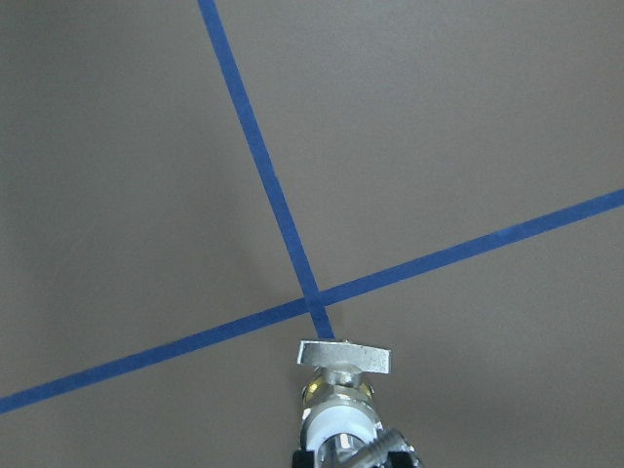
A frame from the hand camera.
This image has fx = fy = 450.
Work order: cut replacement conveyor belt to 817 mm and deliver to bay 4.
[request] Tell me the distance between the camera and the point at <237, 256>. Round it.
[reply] approximately 11 in
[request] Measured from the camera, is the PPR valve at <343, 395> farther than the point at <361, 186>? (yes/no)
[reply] no
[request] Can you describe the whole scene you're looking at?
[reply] I'm looking at a plain grey surface marked with two blue lines that cross each other. Near the bottom of the view is a white fitting with a shiny metal T-shaped handle, close to the crossing. Some metallic parts, probably my gripper, show at the bottom edge.
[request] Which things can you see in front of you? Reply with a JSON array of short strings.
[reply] ["grey surface", "crossing blue lines", "white fitting with a metal T-shaped handle", "metallic gripper parts"]
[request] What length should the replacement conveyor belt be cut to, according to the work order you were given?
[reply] The replacement conveyor belt should be cut to 817 mm.
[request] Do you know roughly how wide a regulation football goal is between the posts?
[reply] A full-size football goal is 7.32 metres wide between the posts.
